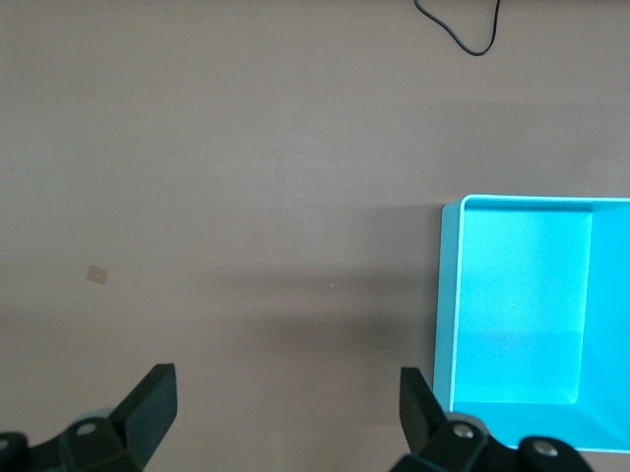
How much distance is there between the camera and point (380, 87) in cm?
55.0

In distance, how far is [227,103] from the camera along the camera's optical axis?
21.83 inches

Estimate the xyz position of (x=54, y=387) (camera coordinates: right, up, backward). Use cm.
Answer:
(-41.0, -23.5, -58.9)

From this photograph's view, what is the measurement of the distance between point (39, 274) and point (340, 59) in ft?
1.823

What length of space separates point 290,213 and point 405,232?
0.171 m

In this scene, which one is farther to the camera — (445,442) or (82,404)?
(82,404)

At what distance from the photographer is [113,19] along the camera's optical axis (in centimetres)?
54.8

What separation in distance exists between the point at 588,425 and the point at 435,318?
0.810ft

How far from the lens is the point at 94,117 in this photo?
55.9 centimetres

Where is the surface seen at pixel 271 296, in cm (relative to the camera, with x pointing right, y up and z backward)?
(-7.0, -8.9, -57.3)

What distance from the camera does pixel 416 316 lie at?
0.572m

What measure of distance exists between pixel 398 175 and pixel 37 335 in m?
0.602

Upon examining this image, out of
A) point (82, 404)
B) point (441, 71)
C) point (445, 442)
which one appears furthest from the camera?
point (82, 404)

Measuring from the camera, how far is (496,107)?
1.803 feet

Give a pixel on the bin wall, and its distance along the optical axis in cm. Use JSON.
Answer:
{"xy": [448, 296], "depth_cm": 51.3}

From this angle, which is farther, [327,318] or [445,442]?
[327,318]

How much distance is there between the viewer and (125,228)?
1.869 ft

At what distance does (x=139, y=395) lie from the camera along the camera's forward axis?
0.124 m
